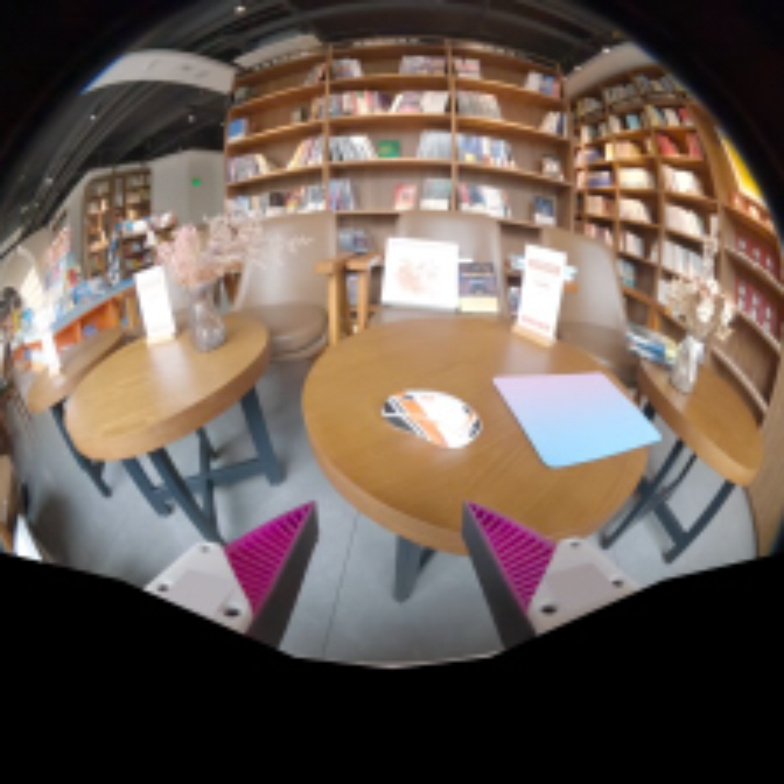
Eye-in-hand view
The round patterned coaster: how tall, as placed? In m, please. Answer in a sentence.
I'd say 0.038 m.
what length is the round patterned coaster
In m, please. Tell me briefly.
Around 0.115 m long.
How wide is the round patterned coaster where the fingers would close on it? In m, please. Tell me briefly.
Best guess: 0.065 m.
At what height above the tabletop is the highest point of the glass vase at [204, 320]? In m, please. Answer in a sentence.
It reaches 0.134 m.
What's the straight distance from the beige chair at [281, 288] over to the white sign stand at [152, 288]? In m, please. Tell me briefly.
Looks like 0.672 m.
